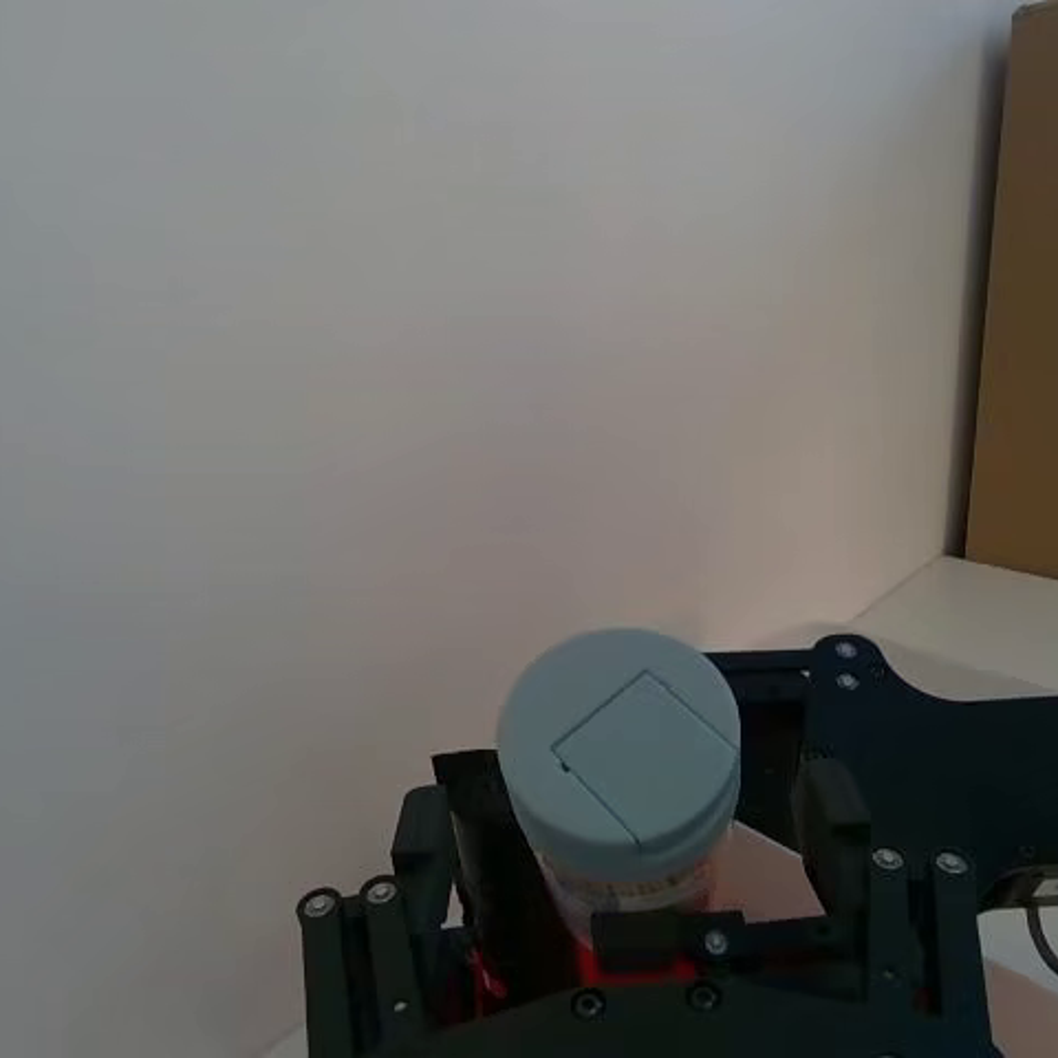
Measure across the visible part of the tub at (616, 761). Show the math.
Physical span ≈ 4.6 cm
Edge pixels: (501, 770), (739, 770)
Span in the image = 739 - 501 = 238 px
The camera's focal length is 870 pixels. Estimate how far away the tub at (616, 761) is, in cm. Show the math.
Depth = focal length * physical span / span in the image = 870 * 4.6 / 238 = 16.8 cm
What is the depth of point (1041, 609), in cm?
80.8
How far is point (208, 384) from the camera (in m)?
0.346
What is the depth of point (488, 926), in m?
0.345
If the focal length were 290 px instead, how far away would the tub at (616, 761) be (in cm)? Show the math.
Depth = focal length * physical span / span in the image = 290 * 4.6 / 238 = 5.6 cm
